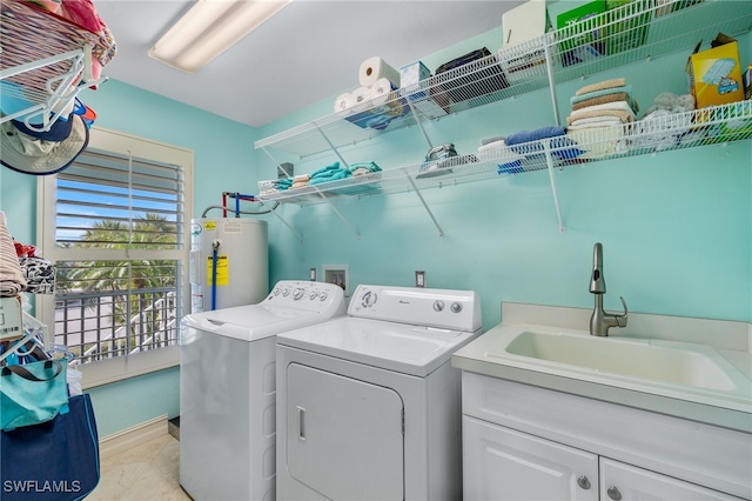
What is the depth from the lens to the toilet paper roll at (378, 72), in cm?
183.4
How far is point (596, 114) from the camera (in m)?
1.219
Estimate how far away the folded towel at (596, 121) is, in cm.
123.7
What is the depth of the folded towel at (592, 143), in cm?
125.9
